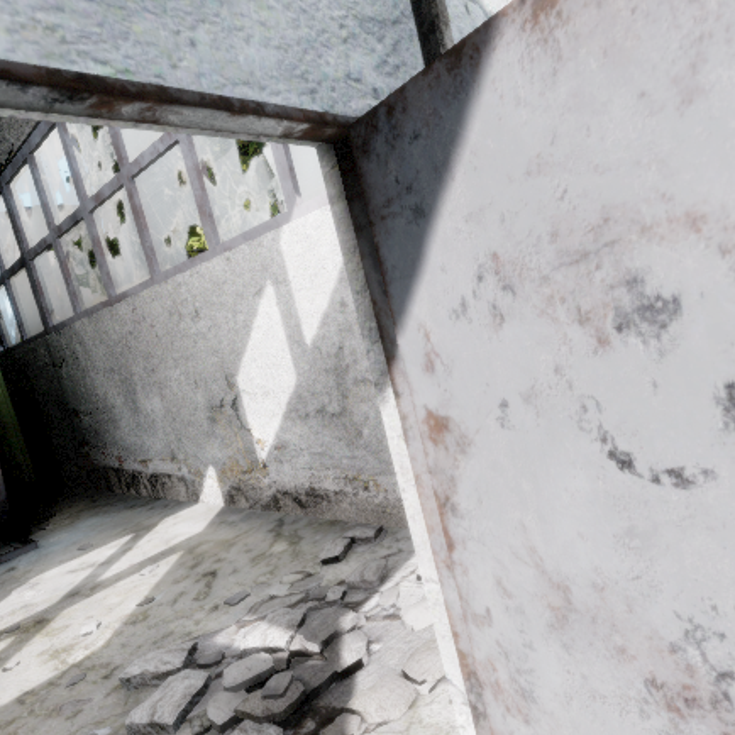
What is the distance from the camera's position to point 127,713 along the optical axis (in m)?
3.00

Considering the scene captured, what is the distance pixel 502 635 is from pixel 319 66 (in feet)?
4.79

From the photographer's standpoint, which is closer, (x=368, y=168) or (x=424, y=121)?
(x=424, y=121)

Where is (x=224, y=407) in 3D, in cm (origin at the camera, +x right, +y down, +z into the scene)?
(-147, 42, 593)

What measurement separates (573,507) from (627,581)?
0.17 meters

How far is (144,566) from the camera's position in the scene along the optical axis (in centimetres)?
517

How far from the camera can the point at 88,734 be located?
2.91 meters

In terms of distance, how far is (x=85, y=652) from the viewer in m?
3.82

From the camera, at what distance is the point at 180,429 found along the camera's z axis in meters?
6.78

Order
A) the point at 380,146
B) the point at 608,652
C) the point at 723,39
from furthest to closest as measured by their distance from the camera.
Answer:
1. the point at 380,146
2. the point at 608,652
3. the point at 723,39

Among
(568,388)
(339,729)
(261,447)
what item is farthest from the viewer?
(261,447)

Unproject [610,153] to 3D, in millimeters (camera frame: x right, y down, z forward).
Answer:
(385, -338, 814)

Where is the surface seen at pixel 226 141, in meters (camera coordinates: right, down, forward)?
(-2.55, -4.18, 10.42)

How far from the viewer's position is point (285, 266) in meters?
4.66

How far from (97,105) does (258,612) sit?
337 cm

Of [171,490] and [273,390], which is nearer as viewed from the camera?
[273,390]

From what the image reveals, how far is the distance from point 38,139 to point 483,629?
8.65 metres

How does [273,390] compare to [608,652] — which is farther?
[273,390]

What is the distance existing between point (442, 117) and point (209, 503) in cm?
636

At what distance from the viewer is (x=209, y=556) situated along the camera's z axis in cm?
498

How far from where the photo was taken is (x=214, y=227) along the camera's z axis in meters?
5.40

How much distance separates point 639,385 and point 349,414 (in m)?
3.72

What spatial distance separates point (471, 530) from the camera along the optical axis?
1.33 meters
